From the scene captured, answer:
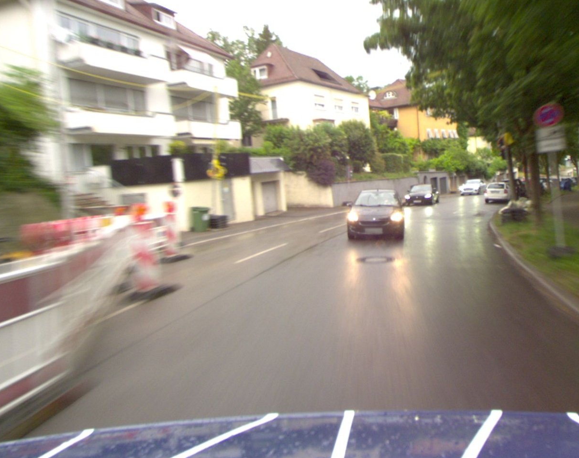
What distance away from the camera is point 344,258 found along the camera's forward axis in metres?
10.2

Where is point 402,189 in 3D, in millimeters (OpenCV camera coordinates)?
(11337, -3845, 41265)

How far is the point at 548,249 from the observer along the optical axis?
8.97 m

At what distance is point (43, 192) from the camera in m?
13.2

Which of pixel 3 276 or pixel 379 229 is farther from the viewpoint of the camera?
pixel 379 229

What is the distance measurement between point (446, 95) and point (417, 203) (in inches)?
573

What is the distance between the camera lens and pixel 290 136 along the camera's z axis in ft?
111

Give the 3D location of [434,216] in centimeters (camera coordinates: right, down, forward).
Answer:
(740, -61, 2105)

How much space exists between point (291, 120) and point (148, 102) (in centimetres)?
1601

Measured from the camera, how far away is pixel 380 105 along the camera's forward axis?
59.1 m

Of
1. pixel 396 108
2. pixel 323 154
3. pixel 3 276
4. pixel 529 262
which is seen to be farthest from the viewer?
pixel 396 108

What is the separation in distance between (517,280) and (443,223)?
34.4ft

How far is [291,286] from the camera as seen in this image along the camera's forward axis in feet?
25.4

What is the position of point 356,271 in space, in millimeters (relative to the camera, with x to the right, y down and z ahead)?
(1358, 818, 8336)

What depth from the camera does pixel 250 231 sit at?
18.9 metres

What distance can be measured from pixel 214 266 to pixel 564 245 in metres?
7.87

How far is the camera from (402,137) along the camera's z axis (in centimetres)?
5292

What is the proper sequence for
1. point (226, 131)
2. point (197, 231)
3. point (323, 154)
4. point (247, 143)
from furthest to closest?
point (247, 143) → point (323, 154) → point (226, 131) → point (197, 231)

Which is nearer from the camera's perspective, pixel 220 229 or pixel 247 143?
pixel 220 229

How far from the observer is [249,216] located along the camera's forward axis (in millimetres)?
22643

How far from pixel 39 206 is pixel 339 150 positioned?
75.5 feet

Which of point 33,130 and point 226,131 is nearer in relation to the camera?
point 33,130

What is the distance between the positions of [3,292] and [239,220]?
1295 cm
